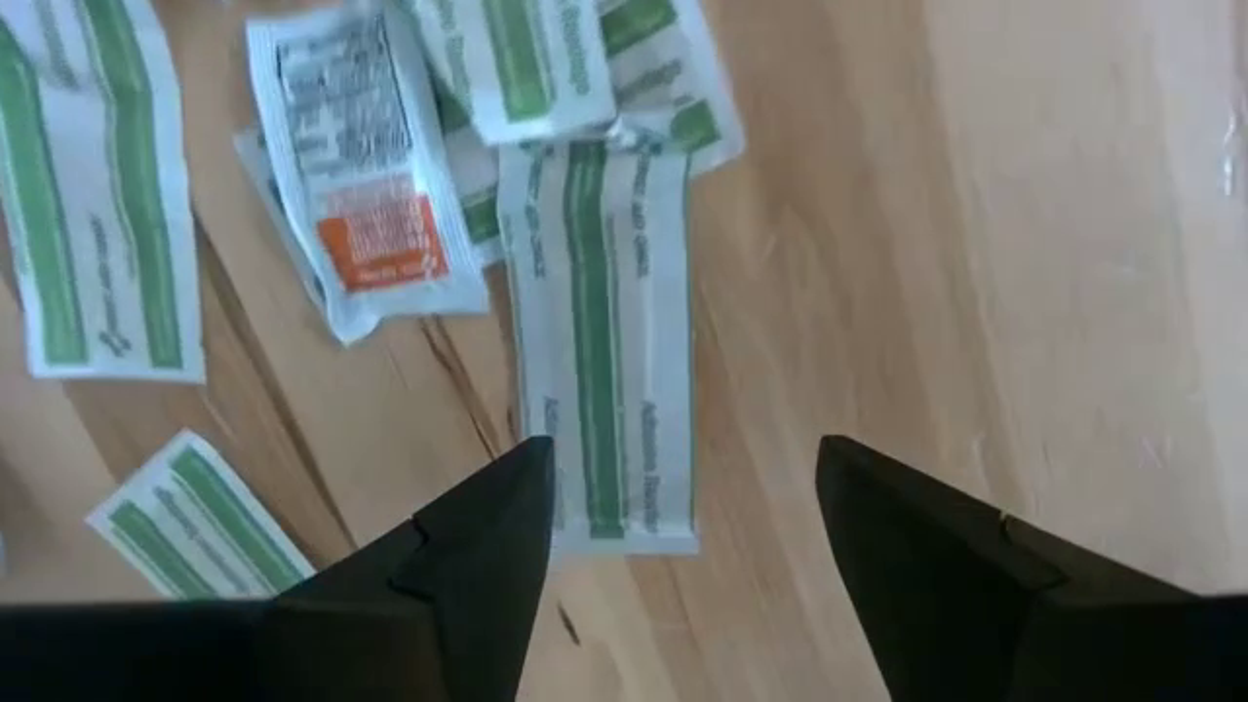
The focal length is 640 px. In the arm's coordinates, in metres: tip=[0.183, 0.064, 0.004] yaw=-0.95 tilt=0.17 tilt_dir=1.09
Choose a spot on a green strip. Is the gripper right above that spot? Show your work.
Green strip: at (36, 215)
Spot straight below the gripper: (695, 431)
Offset right in the picture ≈ -0.127 m
Offset up in the picture ≈ 0.041 m
Picture right, in the arm's axes = (cos(yaw), sin(yaw)) = (cos(-0.95), sin(-0.95)) = (0.582, -0.813)
Picture up, in the arm's axes = (-sin(yaw), cos(yaw)) = (0.813, 0.582)
Move = offset right · picture right + offset up · picture up = -0.127 · (0.582, -0.813) + 0.041 · (0.813, 0.582) = (-0.041, 0.127) m
Target = tip + move = (0.183, 0.064) + (-0.041, 0.127) = (0.142, 0.191) m
Distance to move = √((-0.041)² + 0.127²) = 0.133 m
Lined up (within 0.02 m)? 0.133 ≥ 0.02, so no
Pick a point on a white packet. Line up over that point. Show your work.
White packet: at (591, 201)
Spot straight below the gripper: (695, 431)
Offset right in the picture ≈ -0.019 m
Offset up in the picture ≈ 0.043 m
Picture right, in the arm's axes = (cos(yaw), sin(yaw)) = (cos(-0.95), sin(-0.95)) = (0.582, -0.813)
Picture up, in the arm's axes = (-sin(yaw), cos(yaw)) = (0.813, 0.582)
Move = offset right · picture right + offset up · picture up = -0.019 · (0.582, -0.813) + 0.043 · (0.813, 0.582) = (0.024, 0.040) m
Target = tip + move = (0.183, 0.064) + (0.024, 0.040) = (0.207, 0.104) m
Distance to move = √(0.024² + 0.040²) = 0.047 m
Lined up to begin with (within 0.02 m)? 0.047 ≥ 0.02, so no
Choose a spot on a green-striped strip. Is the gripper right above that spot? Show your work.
Green-striped strip: at (587, 155)
Spot straight below the gripper: (695, 431)
Offset right in the picture ≈ -0.020 m
Offset up in the picture ≈ 0.051 m
Picture right, in the arm's axes = (cos(yaw), sin(yaw)) = (cos(-0.95), sin(-0.95)) = (0.582, -0.813)
Picture up, in the arm's axes = (-sin(yaw), cos(yaw)) = (0.813, 0.582)
Move = offset right · picture right + offset up · picture up = -0.020 · (0.582, -0.813) + 0.051 · (0.813, 0.582) = (0.030, 0.046) m
Target = tip + move = (0.183, 0.064) + (0.030, 0.046) = (0.213, 0.110) m
Distance to move = √(0.030² + 0.046²) = 0.055 m
Lined up (within 0.02 m)? 0.055 ≥ 0.02, so no
